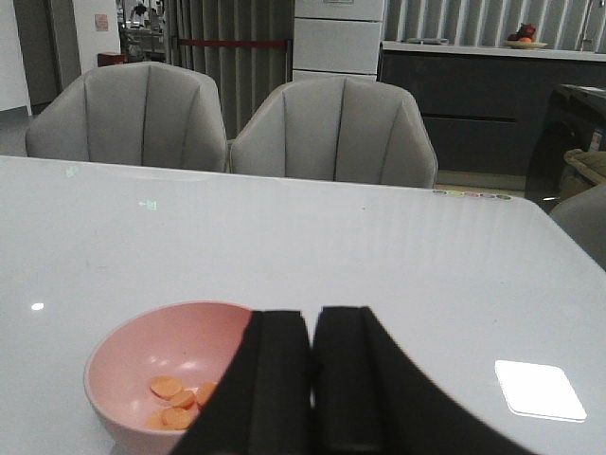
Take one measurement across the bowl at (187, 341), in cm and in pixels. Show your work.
Physical span ≈ 7.8 cm
Opposite edges: (114, 330), (197, 385)
Span in pixels = √((197 - 114)² + (385 - 330)²) = 100 px
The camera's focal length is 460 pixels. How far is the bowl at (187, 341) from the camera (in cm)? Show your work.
Depth = focal length × physical span / span in pixels = 460 × 7.8 / 100 = 35.9 cm
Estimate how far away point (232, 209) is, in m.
0.74
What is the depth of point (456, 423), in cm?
7.1
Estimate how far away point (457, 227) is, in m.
0.70
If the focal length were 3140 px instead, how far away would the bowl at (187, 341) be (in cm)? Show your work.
Depth = focal length × physical span / span in pixels = 3140 × 7.8 / 100 = 244.9 cm
